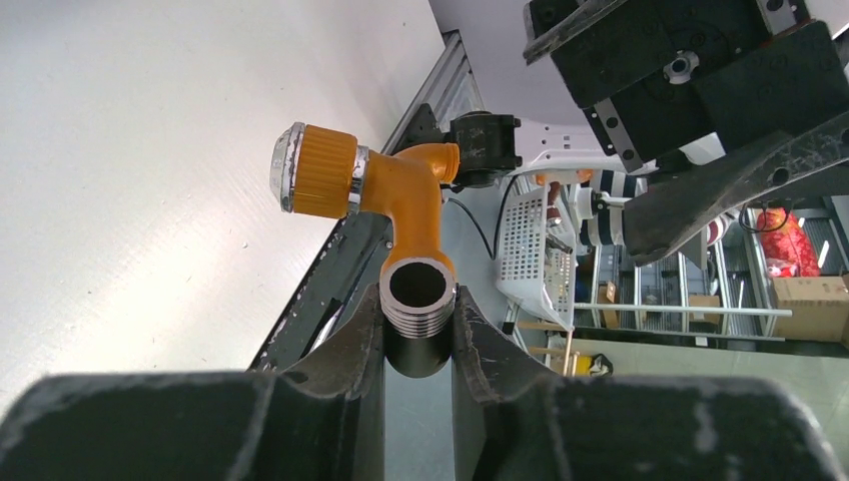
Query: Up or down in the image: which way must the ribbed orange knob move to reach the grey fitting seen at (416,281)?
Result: Down
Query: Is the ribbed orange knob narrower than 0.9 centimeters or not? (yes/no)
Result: No
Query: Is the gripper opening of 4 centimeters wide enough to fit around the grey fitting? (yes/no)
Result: Yes
